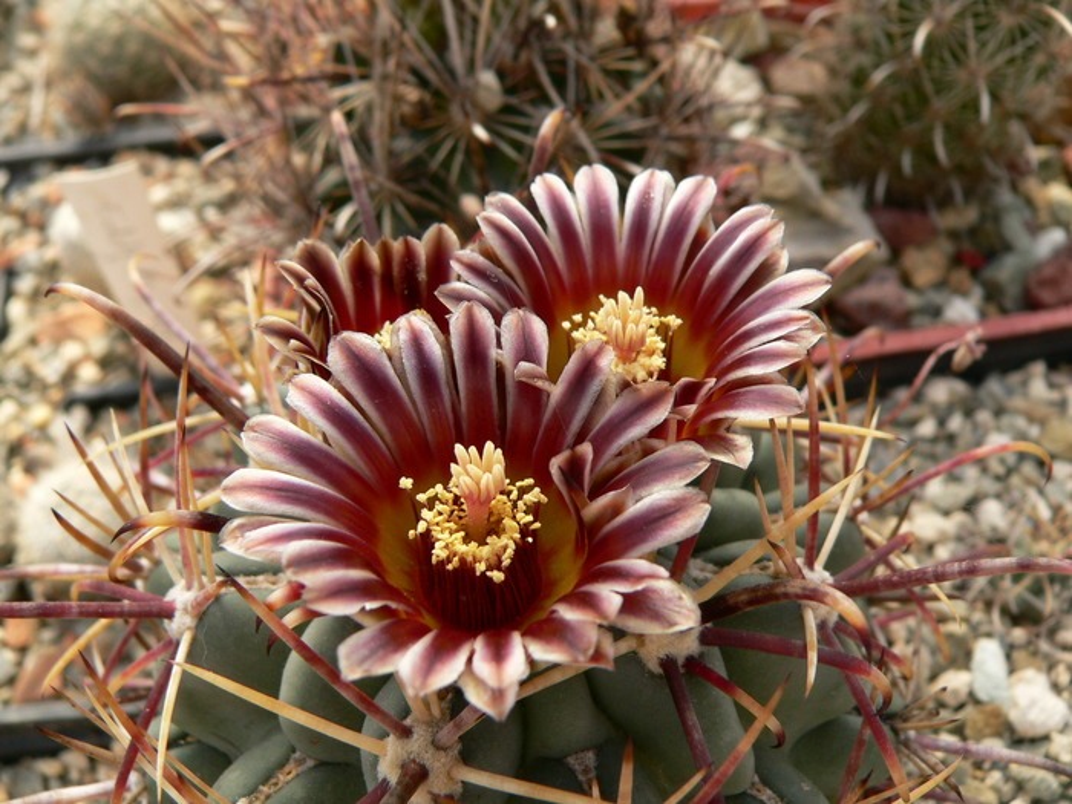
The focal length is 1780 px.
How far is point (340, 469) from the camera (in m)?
0.138
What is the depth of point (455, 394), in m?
0.144
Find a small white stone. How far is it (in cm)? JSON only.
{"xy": [1036, 705], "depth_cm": 22.5}
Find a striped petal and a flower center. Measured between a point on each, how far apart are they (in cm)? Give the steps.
Striped petal: pixel (293, 500), depth ≈ 13.1 cm
Flower center: pixel (478, 515), depth ≈ 14.0 cm
Offset in the image plane ≈ 1.4 cm
Depth offset = 14.0 − 13.1 = 0.9 cm
Straight-line distance = √(offset in the image plane² + depth offset²) = √(1.4² + 0.9²) = 1.7 cm
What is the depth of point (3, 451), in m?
0.292
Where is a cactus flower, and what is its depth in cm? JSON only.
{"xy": [470, 501], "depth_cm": 13.9}
